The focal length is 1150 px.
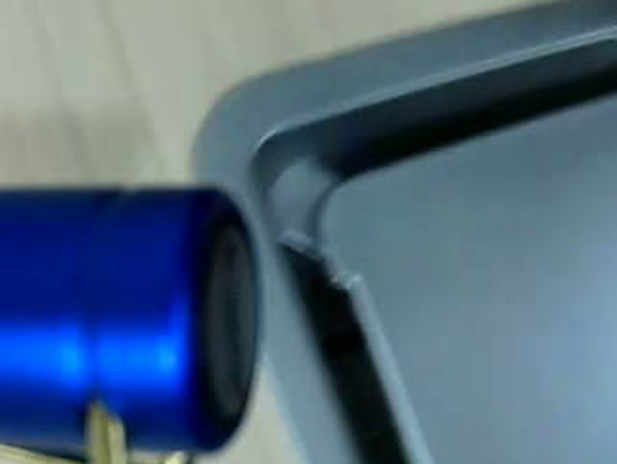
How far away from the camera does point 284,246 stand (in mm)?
176

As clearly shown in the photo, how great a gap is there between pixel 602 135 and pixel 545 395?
50 mm

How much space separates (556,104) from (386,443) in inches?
2.76

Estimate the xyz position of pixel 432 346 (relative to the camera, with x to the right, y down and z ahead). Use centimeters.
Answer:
(1.9, 1.8, 17.9)

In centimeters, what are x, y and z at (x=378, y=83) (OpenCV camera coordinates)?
(1.1, -2.5, 18.7)

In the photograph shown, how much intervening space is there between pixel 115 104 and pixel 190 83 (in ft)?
0.04

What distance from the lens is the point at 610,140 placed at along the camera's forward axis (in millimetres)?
201

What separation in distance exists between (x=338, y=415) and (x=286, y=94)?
2.02 inches

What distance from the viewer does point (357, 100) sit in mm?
186

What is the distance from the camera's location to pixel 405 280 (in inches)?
7.10

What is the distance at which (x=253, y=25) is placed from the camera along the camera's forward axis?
18.5cm

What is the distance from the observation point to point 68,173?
170 millimetres

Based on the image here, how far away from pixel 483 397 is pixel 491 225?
0.095 feet

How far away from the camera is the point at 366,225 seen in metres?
0.18

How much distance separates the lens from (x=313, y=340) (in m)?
0.17

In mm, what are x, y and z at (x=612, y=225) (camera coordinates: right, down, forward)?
(53, -2, 196)

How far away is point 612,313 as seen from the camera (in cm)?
19.1

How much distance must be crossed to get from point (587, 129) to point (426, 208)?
1.46 inches
